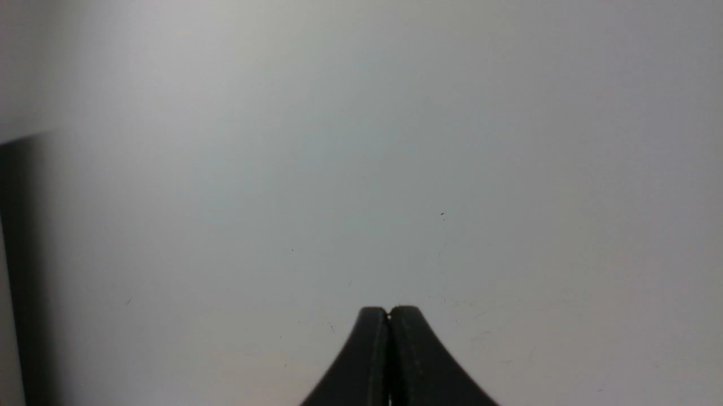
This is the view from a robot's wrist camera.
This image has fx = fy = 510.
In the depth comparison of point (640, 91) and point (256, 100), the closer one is point (640, 91).
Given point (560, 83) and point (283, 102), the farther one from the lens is point (283, 102).
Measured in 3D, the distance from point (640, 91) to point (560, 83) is 3.2cm.
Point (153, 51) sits 29.1cm from the camera.
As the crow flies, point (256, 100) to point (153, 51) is 7.2cm.
